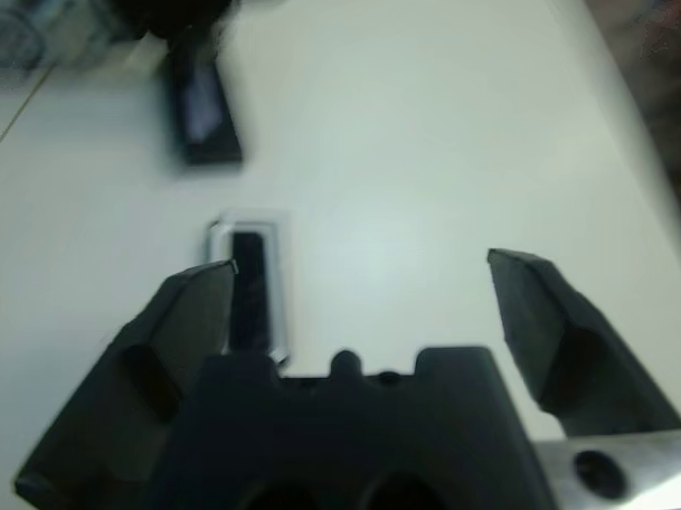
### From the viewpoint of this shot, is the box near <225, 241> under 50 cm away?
Yes.

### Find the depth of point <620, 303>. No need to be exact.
Approximately 34 cm.

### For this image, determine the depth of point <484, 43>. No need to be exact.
Roughly 46 cm.

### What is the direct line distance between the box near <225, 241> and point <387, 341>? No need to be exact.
14 cm

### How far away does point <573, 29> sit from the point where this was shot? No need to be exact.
56 cm, roughly.

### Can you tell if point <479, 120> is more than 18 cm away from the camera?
Yes.

